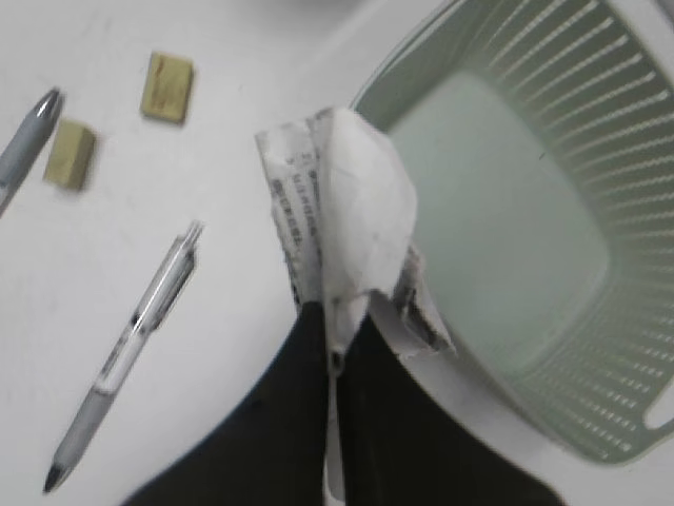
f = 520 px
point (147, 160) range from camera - 28 cm
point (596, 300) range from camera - 32 cm
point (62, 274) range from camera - 27 cm
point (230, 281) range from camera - 29 cm
